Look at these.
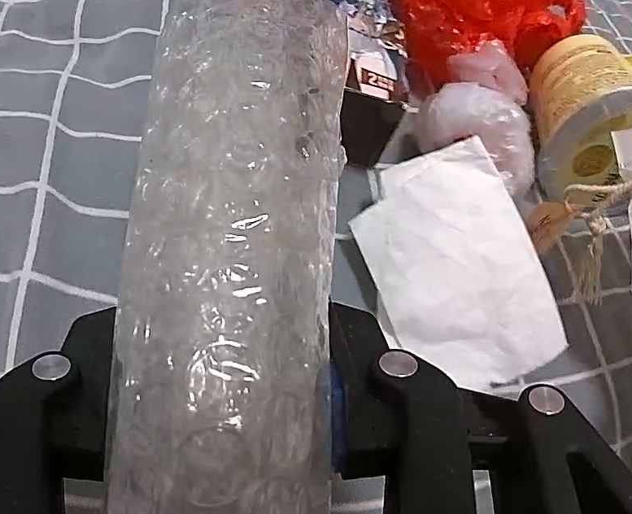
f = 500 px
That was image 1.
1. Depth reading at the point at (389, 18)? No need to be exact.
around 214 millimeters
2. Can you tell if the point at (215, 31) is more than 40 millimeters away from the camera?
yes
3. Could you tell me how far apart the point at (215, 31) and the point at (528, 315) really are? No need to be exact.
around 154 millimeters
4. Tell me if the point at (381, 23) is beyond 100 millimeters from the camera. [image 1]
yes
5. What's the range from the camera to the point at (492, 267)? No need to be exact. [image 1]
around 185 millimeters
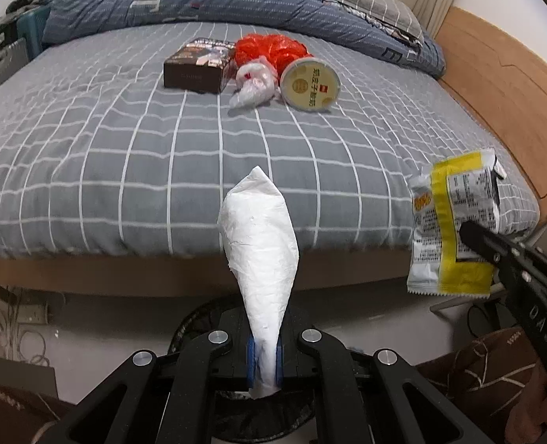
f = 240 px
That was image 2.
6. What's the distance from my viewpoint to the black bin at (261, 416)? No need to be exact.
around 332 millimeters
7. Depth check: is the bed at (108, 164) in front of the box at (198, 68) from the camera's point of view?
yes
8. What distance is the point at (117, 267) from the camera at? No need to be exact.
around 269 millimeters
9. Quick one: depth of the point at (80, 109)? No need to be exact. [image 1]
around 197 millimeters
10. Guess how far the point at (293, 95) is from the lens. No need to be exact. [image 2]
around 314 millimeters
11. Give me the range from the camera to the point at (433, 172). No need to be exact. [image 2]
around 163 millimeters
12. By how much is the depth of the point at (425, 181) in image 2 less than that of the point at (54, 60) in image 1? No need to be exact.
41 millimeters
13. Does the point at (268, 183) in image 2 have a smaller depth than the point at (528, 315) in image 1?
yes
